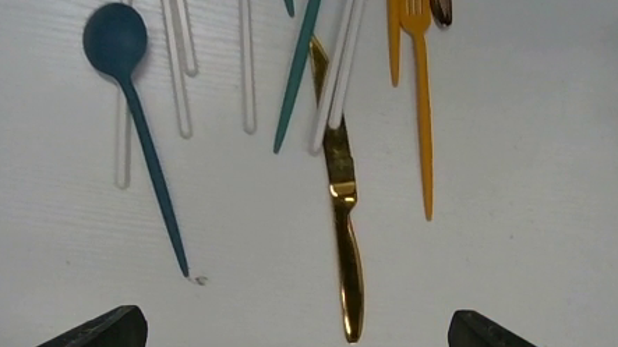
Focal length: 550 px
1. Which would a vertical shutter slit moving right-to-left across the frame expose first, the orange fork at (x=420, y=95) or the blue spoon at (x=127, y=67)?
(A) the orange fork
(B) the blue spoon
(A) the orange fork
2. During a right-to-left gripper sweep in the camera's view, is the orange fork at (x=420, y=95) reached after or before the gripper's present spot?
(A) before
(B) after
(A) before
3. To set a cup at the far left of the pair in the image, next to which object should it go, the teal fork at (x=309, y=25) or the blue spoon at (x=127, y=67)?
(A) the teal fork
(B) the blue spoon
(B) the blue spoon
